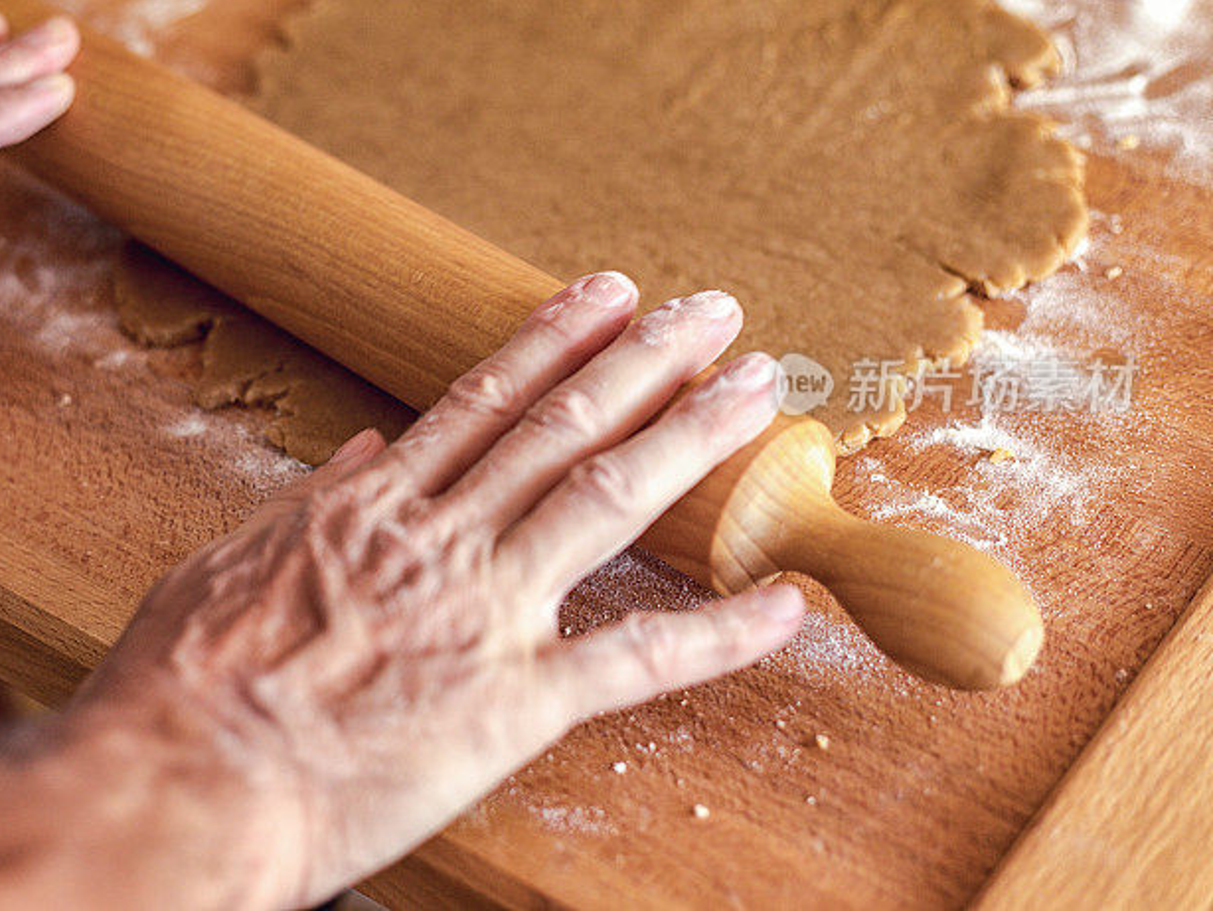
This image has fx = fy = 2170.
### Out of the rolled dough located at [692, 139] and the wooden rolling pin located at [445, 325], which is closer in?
wooden rolling pin

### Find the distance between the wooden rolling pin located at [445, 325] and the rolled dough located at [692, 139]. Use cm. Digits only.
14.9

